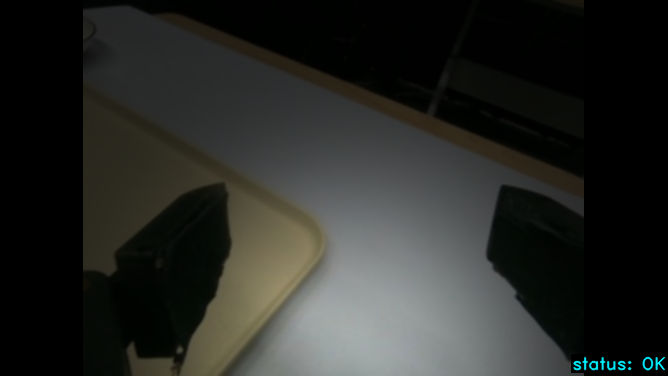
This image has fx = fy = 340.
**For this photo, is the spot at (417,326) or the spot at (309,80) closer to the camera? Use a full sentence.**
Of the spot at (417,326) and the spot at (309,80), the lower depth value goes to the spot at (417,326).

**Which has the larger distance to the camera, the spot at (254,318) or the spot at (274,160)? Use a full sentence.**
Of the two, the spot at (254,318) and the spot at (274,160), the farther is the spot at (274,160).

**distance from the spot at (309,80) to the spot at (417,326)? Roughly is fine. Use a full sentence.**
The segment joining the spot at (309,80) and the spot at (417,326) has a length of 0.42 m.

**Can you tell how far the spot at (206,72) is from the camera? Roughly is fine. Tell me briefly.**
The depth of the spot at (206,72) is 0.45 m.

